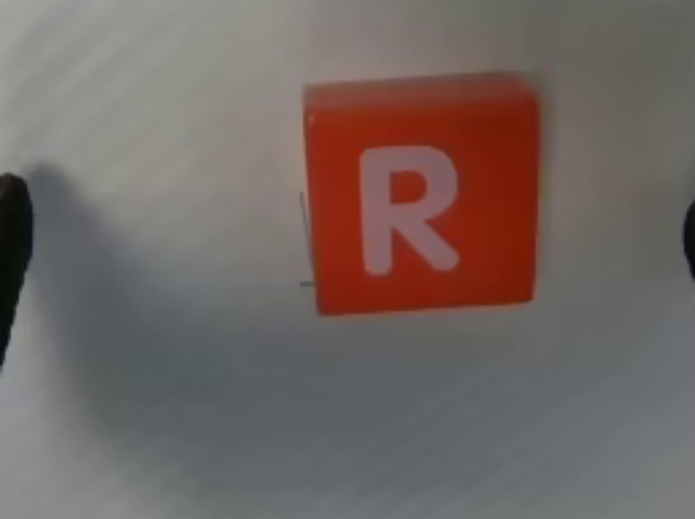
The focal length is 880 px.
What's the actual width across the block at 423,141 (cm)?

2.9 cm

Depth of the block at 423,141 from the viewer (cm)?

10.9 cm

